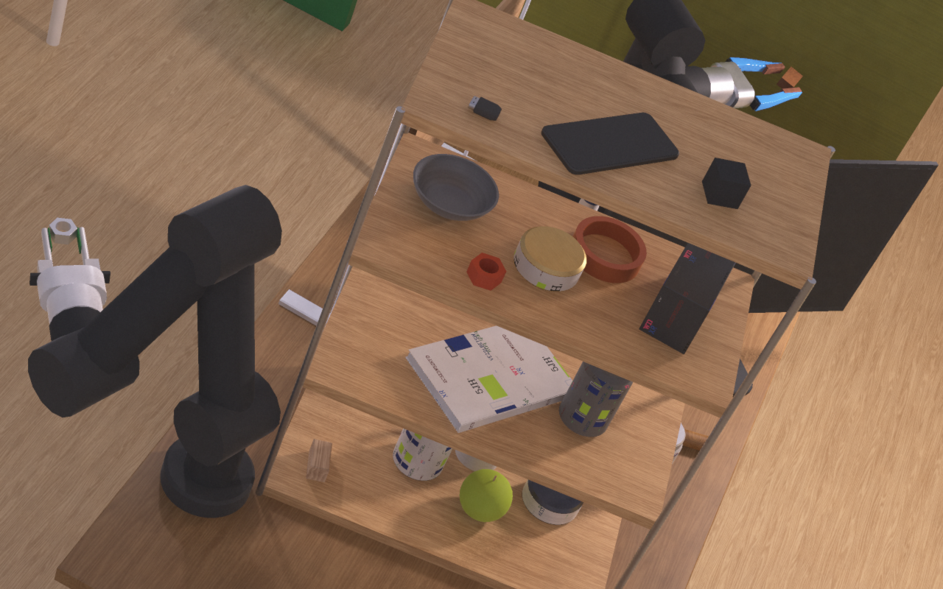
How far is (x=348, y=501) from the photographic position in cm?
243.3

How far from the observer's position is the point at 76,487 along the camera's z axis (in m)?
3.088

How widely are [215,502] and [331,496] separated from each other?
17.0 cm

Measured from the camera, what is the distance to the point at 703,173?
6.708 ft

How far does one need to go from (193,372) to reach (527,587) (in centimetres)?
113.1

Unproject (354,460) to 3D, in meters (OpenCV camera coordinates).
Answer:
(-0.163, 0.231, 2.486)

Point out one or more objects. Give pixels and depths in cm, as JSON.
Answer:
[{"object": "can", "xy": [549, 258], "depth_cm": 215.4}, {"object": "jar", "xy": [592, 400], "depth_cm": 228.3}]

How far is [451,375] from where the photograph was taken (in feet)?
7.598

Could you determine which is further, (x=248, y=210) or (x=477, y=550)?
(x=477, y=550)

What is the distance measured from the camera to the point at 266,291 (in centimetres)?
355.6

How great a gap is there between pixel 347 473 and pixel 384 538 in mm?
111

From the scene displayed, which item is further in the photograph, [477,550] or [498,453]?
[477,550]

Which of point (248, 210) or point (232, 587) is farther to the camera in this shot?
point (232, 587)

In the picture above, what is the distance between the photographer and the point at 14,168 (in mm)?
3577

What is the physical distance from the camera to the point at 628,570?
7.658 feet

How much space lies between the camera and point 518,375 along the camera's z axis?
2.354m

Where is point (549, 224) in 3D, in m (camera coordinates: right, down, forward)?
(0.099, -0.089, 2.255)

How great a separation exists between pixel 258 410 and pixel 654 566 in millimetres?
639
